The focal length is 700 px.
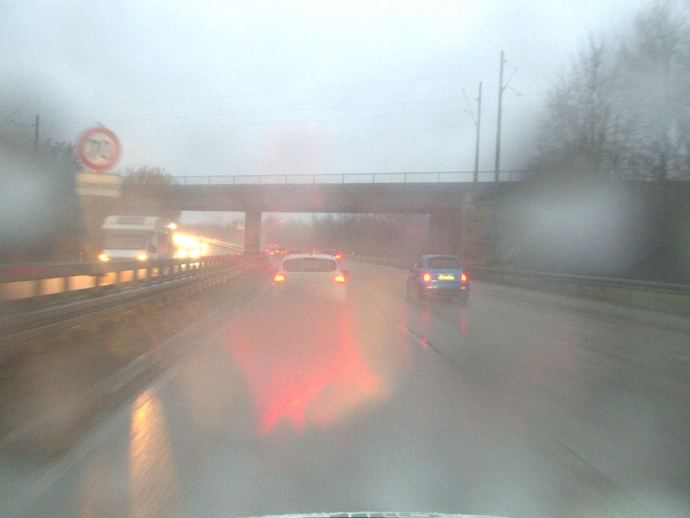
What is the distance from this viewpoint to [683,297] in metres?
23.6

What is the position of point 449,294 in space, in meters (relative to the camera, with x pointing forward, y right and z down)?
(21.25, 3.18, 1.04)

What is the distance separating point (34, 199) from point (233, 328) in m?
4.68

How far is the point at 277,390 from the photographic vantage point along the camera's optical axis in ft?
47.1

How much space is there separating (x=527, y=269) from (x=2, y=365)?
35943 mm

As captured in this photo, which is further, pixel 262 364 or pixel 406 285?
pixel 406 285

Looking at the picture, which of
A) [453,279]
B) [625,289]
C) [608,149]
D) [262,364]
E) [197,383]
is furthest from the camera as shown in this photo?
[608,149]

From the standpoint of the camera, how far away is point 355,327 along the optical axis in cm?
1446

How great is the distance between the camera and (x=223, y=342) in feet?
40.8

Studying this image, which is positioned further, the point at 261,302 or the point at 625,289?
the point at 625,289

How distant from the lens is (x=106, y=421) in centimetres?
644

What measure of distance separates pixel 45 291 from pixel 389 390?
4943mm

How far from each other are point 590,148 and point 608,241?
14.2 feet

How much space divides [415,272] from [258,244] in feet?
26.3

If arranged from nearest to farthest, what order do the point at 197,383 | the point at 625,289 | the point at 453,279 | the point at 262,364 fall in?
the point at 197,383 → the point at 262,364 → the point at 453,279 → the point at 625,289

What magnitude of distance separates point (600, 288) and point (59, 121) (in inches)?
860

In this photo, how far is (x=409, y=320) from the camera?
21449 millimetres

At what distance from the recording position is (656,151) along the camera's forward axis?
2734cm

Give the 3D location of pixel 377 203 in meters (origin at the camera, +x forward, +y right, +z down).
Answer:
(53.51, 2.53, -4.04)

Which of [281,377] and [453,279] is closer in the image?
[281,377]

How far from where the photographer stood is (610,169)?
108 feet

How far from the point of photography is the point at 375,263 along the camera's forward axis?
14.6 metres

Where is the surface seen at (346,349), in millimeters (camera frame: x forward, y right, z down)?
(14438, 27, 1785)
